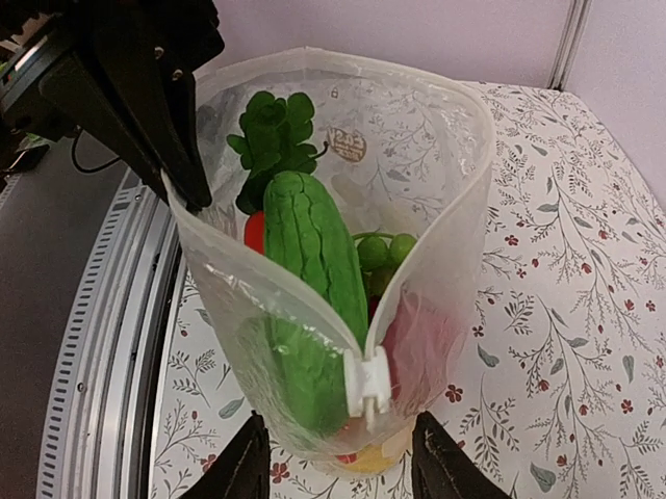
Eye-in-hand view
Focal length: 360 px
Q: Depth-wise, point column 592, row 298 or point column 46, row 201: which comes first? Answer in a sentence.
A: Between point column 592, row 298 and point column 46, row 201, the lens is nearest to point column 592, row 298.
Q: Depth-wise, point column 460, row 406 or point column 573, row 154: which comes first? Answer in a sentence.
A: Between point column 460, row 406 and point column 573, row 154, the lens is nearest to point column 460, row 406.
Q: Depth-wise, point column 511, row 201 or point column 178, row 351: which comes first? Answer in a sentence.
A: Between point column 511, row 201 and point column 178, row 351, the lens is nearest to point column 178, row 351.
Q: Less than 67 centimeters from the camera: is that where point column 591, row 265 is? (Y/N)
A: Y
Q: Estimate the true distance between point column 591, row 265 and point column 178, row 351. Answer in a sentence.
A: Point column 591, row 265 and point column 178, row 351 are 48 centimeters apart.
